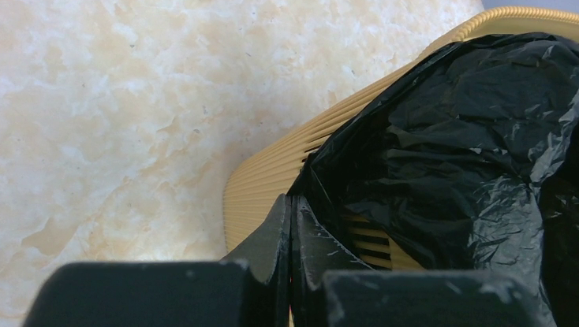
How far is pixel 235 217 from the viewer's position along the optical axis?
0.33 meters

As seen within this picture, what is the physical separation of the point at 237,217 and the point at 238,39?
0.22 metres

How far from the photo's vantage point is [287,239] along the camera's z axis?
0.10 m

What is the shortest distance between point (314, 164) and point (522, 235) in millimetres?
72

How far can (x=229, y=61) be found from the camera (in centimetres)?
40.1

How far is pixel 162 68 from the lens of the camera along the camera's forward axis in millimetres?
366

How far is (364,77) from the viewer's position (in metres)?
0.49

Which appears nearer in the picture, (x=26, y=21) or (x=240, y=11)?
(x=26, y=21)

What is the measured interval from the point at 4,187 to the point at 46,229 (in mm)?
49

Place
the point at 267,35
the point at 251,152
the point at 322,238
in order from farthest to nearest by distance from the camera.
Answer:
1. the point at 267,35
2. the point at 251,152
3. the point at 322,238

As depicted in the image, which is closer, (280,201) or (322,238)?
(322,238)

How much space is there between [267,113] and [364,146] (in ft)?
0.97

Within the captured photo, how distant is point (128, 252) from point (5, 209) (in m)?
0.11

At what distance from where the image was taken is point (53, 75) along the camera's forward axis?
319 millimetres

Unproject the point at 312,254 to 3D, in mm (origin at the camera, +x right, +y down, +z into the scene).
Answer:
(6, 23, 85)

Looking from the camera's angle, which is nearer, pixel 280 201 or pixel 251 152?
pixel 280 201

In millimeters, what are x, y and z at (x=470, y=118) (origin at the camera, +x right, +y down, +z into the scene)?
(57, -14, 105)

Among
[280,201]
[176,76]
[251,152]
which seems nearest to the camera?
[280,201]

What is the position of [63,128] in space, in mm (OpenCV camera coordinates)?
(-212, -33, 318)

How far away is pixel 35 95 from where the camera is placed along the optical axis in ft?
1.02

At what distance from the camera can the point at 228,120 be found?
39.3 cm

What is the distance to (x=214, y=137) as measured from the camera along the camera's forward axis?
38.4 centimetres

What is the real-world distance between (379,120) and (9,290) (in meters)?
0.34
